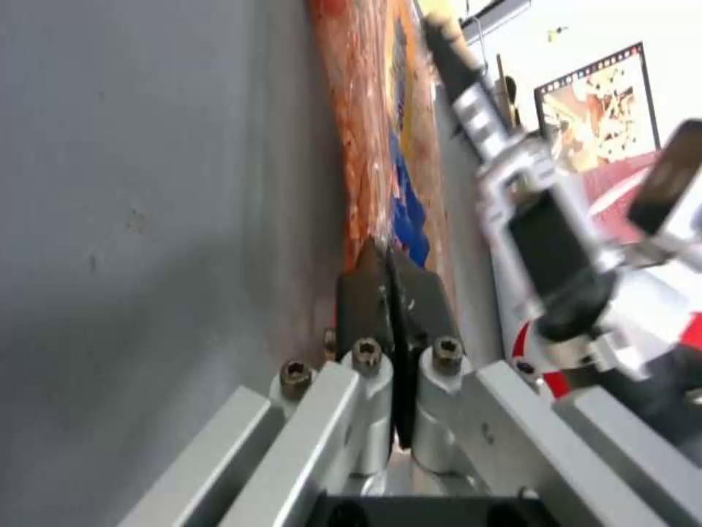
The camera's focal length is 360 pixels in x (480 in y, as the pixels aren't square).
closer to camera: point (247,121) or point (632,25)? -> Point (247,121)
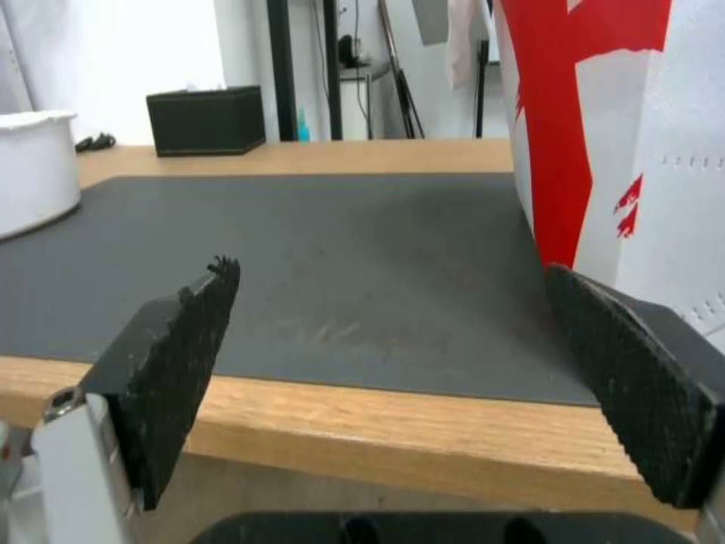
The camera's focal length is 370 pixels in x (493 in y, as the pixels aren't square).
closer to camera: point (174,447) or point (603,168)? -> Point (174,447)
